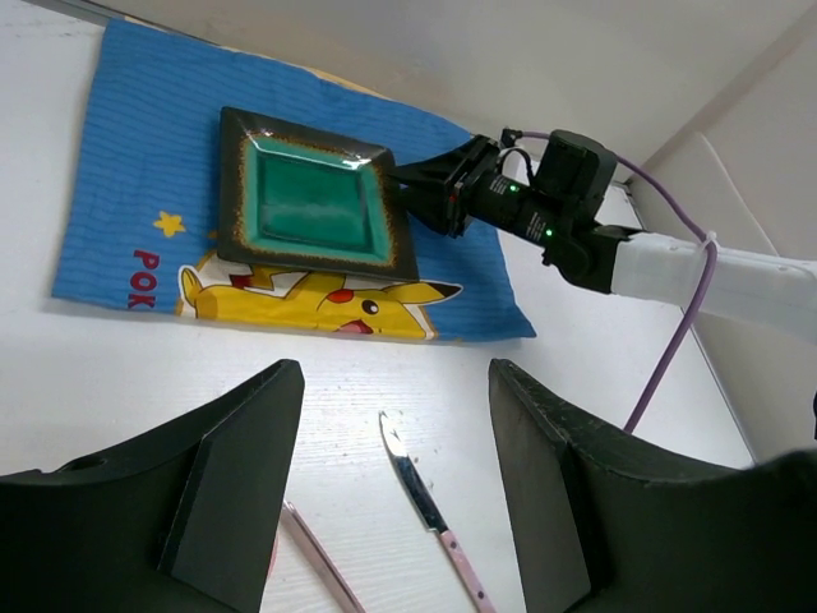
Ignore everything else; how wide is the square green plate? Round it.
0.19 m

Compare the depth of the knife located at (415, 488) and the square green plate; which is closer to the camera?
the knife

